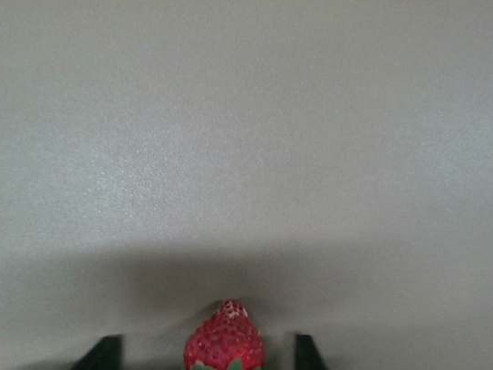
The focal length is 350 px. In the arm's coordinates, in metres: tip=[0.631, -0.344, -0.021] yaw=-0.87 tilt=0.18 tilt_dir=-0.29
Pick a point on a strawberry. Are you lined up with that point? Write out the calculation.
Strawberry: at (223, 351)
Going straight down, the gripper lands at: (207, 347)
Offset right in the picture ≈ 0.002 m
Offset up in the picture ≈ 0.012 m
Picture right, in the arm's axes = (cos(yaw), sin(yaw)) = (cos(-0.87), sin(-0.87)) = (0.645, -0.764)
Picture up, in the arm's axes = (-sin(yaw), cos(yaw)) = (0.764, 0.645)
Move = offset right * picture right + offset up * picture up = 0.002 * (0.645, -0.764) + 0.012 * (0.764, 0.645) = (0.010, 0.006) m
Target = tip + move = (0.631, -0.344) + (0.010, 0.006) = (0.641, -0.338) m
Distance to move = sqrt(0.010^2 + 0.006^2) = 0.012 m
Lined up (within 0.02 m)? 0.012 < 0.02, so yes
